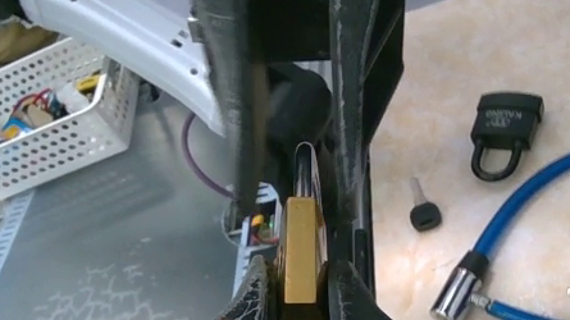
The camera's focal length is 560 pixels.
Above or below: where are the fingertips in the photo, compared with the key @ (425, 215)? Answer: below
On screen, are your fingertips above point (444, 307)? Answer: yes
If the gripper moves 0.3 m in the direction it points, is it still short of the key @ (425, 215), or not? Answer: no
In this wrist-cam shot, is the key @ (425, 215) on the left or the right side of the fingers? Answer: right
